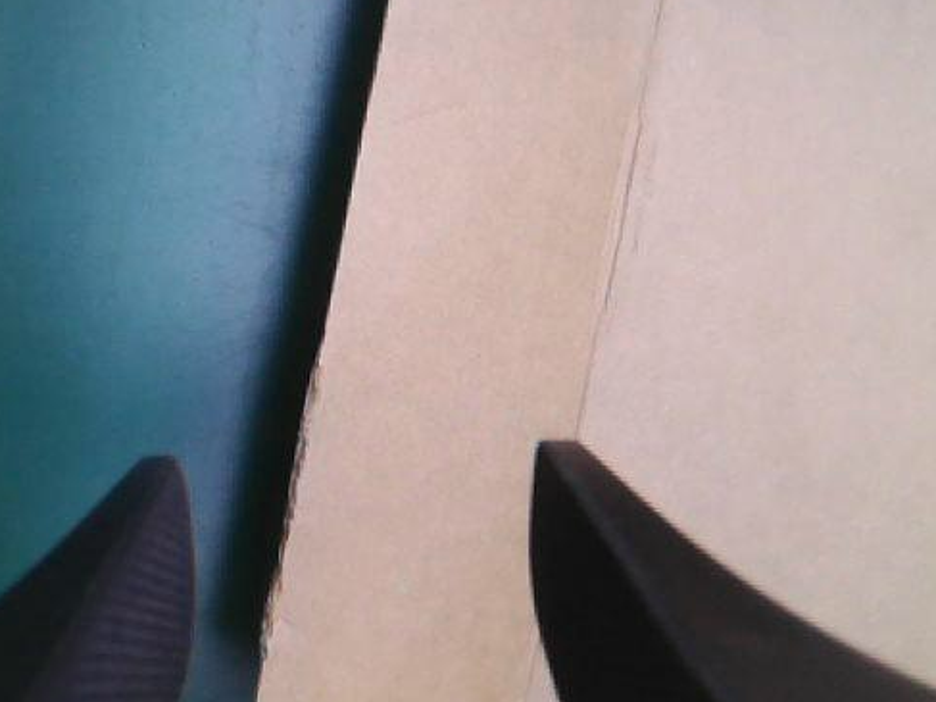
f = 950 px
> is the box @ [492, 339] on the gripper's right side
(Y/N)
Y
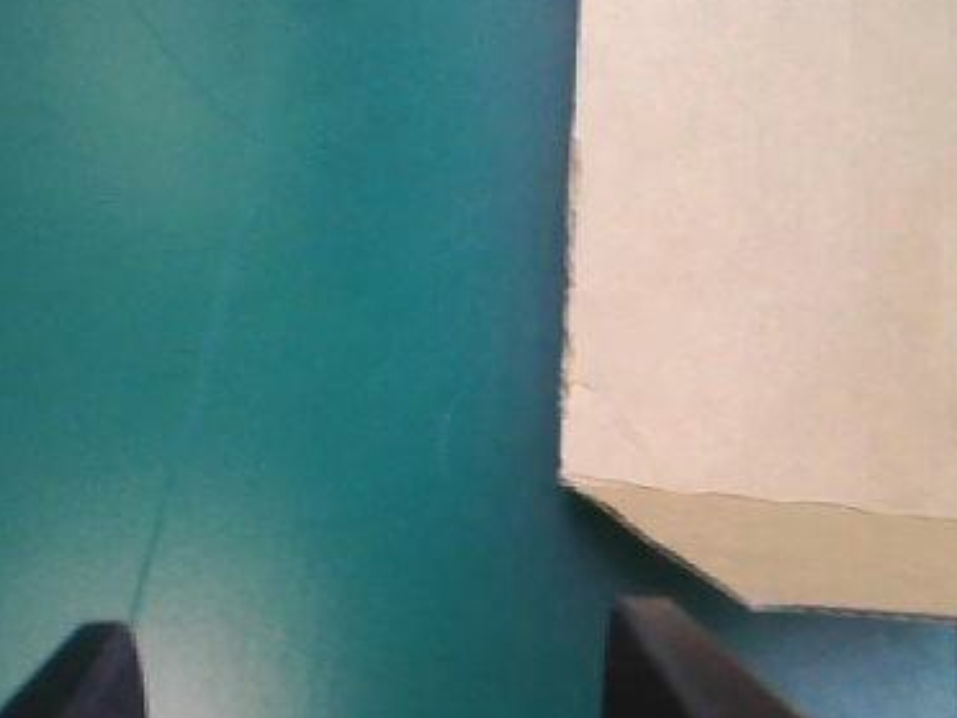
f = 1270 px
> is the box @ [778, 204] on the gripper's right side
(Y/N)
Y
